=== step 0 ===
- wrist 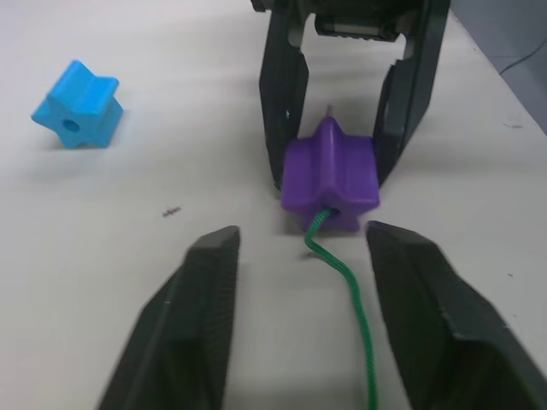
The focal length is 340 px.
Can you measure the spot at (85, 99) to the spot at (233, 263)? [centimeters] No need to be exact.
Going straight from the spot at (85, 99) to the spot at (233, 263) covers 12 cm.
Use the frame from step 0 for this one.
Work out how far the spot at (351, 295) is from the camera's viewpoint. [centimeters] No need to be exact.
By my estimate, the spot at (351, 295) is 11 cm from the camera.
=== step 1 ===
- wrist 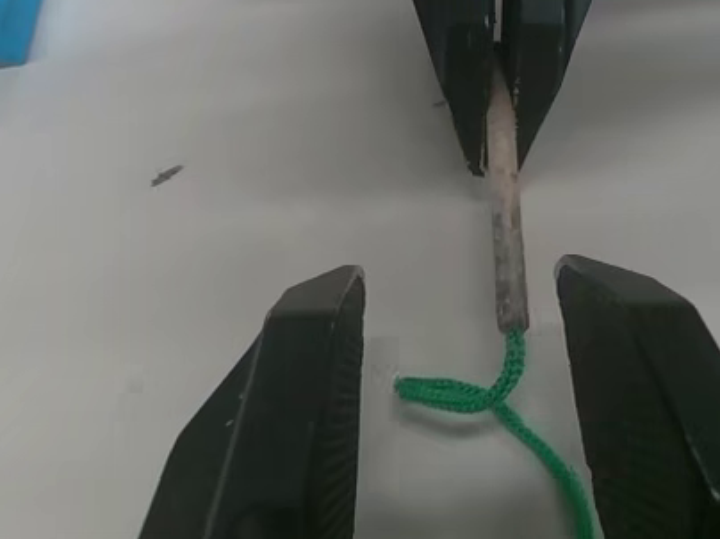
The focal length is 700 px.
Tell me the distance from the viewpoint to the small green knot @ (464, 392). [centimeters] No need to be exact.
In camera coordinates, the small green knot @ (464, 392) has a depth of 11 cm.
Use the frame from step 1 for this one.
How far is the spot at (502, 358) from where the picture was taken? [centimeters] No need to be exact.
The distance from the camera to the spot at (502, 358) is 12 cm.
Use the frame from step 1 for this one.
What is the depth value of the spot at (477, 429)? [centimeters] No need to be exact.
The camera sees the spot at (477, 429) at a depth of 11 cm.
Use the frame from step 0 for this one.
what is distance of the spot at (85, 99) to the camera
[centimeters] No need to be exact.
The distance between the lens and the spot at (85, 99) is 16 cm.
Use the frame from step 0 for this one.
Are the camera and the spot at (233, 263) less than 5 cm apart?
no
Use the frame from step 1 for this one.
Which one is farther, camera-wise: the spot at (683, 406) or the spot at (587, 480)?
Comparing the spot at (683, 406) with the spot at (587, 480), the object at greater depth is the spot at (587, 480).
